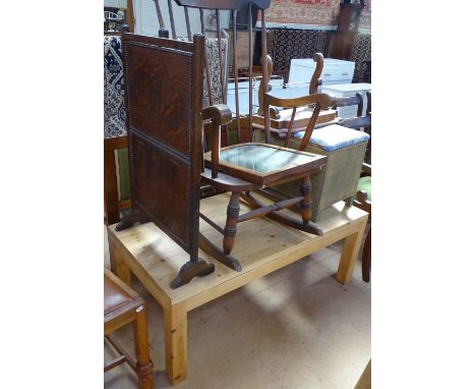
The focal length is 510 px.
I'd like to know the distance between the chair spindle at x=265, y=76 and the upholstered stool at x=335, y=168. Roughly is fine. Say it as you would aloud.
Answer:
fifty-two centimetres
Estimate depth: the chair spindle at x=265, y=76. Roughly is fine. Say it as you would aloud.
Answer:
two hundred thirty-three centimetres
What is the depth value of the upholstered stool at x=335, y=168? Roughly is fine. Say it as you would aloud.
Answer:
two hundred thirty-six centimetres
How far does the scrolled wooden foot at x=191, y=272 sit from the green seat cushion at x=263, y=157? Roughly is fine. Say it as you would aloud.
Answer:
fifty-eight centimetres
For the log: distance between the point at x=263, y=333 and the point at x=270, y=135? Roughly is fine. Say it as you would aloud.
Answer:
ninety-one centimetres
